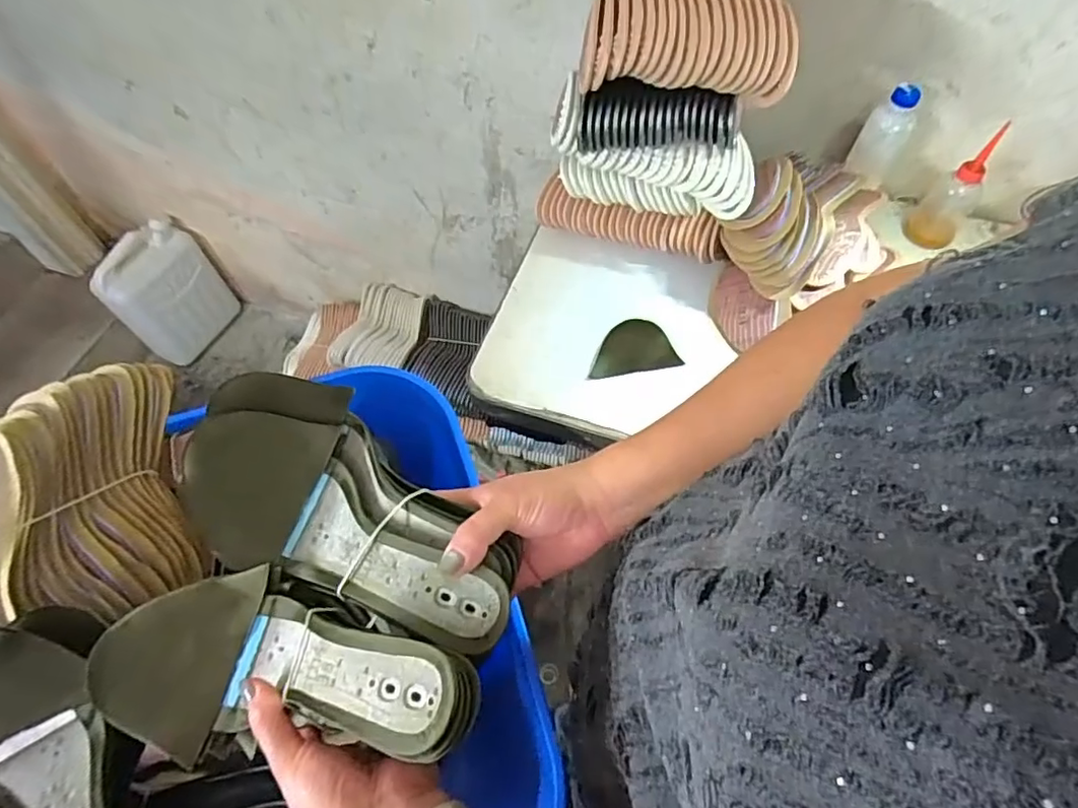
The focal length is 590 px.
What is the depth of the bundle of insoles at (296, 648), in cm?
35.7
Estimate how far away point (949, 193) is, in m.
0.776
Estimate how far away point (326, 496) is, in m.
0.362
